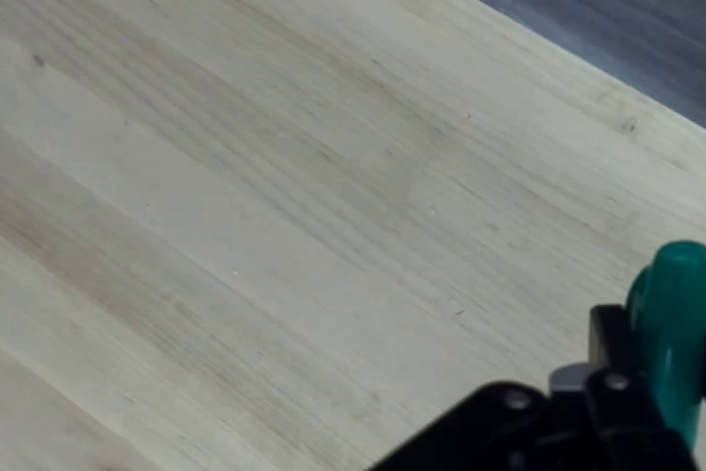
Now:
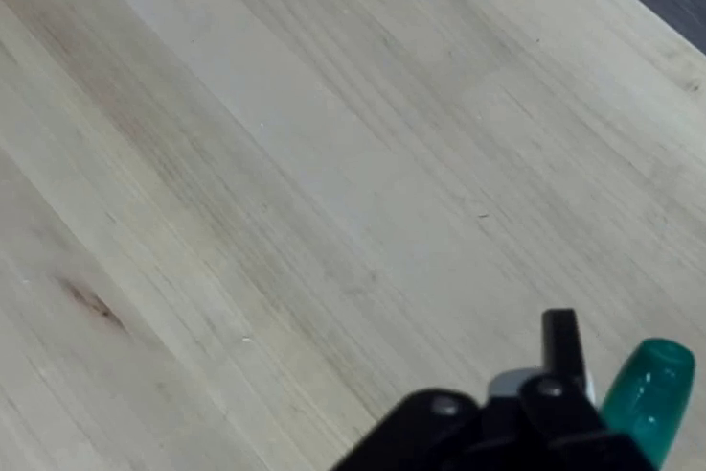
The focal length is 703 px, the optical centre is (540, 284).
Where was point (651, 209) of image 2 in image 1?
[614, 265]
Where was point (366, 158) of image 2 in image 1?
[338, 282]
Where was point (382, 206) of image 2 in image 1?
[365, 326]
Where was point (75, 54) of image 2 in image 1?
[45, 246]
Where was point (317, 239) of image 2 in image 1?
[315, 373]
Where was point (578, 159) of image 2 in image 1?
[534, 232]
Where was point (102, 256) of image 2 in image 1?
[131, 437]
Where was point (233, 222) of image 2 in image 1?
[236, 375]
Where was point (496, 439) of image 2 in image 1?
on the gripper
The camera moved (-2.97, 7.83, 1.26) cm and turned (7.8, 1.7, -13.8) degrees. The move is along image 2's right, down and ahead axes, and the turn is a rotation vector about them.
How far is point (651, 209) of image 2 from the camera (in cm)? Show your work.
Match in image 1: (614, 265)
Lens distortion: small
Corrected for the turn = (614, 265) rotated by (-7.8, -1.7, 13.8) degrees = (584, 376)
Shift in y = 376 - 209 = 167 px
Pixels from centre = 376 - 284 = 92 px
Depth = (focal length · move down - pixels from centre · move ahead) / shift = (703 · 7.83 - 92 · 1.26) / 167 = (5504.49 - 115.92) / 167 = 5388.57 / 167 = 32.3 cm
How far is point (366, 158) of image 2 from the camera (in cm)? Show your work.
Match in image 1: (338, 282)
Lens distortion: small
Corrected for the turn = (338, 282) rotated by (-7.8, -1.7, 13.8) degrees = (309, 326)
Shift in y = 326 - 158 = 168 px
Pixels from centre = 326 - 284 = 42 px
Depth = (focal length · move down - pixels from centre · move ahead) / shift = (703 · 7.83 - 42 · 1.26) / 168 = (5504.49 - 52.92) / 168 = 5451.57 / 168 = 32.4 cm
